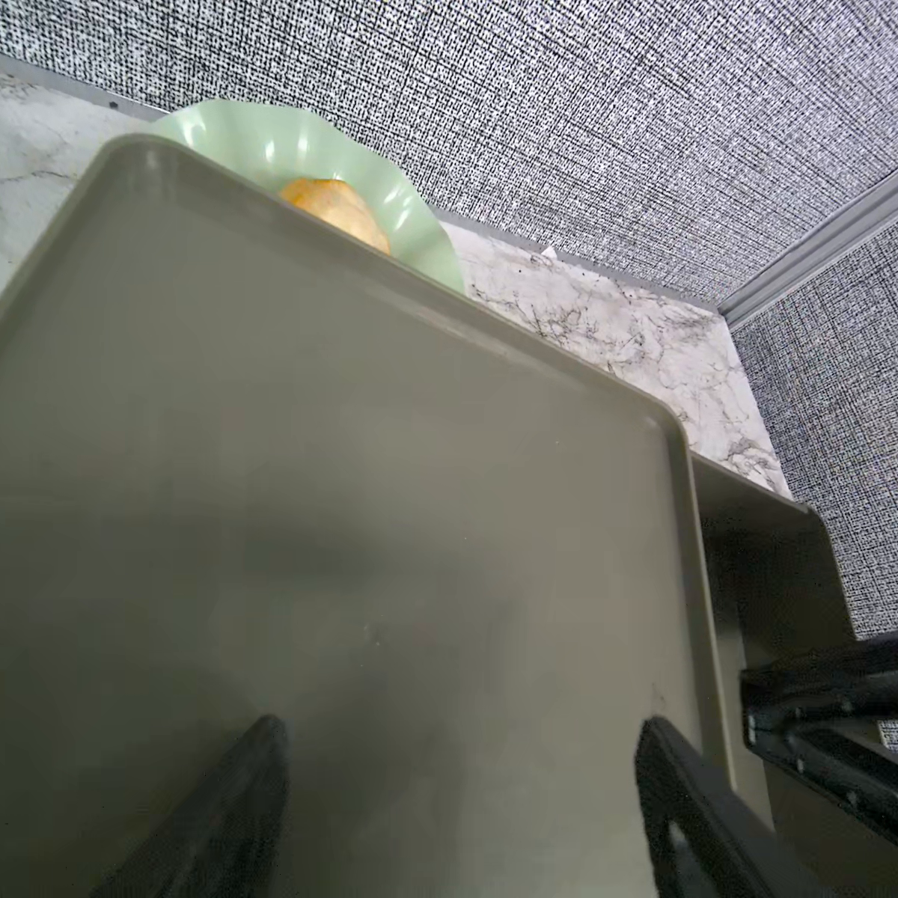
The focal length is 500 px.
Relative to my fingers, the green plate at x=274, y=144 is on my left.
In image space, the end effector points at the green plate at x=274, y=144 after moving up.
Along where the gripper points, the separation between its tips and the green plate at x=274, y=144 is 35.3 cm.
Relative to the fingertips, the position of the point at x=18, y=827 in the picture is lower.
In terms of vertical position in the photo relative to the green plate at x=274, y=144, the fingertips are further down.
